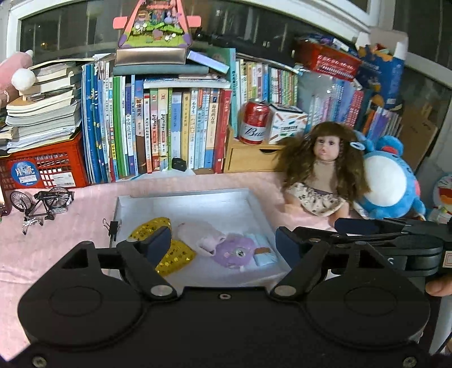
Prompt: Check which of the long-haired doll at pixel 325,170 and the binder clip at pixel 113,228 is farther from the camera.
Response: long-haired doll

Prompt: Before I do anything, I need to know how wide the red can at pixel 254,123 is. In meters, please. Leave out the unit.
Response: 0.063

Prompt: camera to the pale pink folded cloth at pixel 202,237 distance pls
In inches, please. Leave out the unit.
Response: 13.4

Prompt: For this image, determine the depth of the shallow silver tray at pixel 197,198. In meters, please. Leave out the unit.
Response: 0.462

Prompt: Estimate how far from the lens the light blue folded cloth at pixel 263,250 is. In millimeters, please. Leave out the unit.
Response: 374

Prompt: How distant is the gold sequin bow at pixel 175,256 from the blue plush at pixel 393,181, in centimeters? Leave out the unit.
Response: 51.4

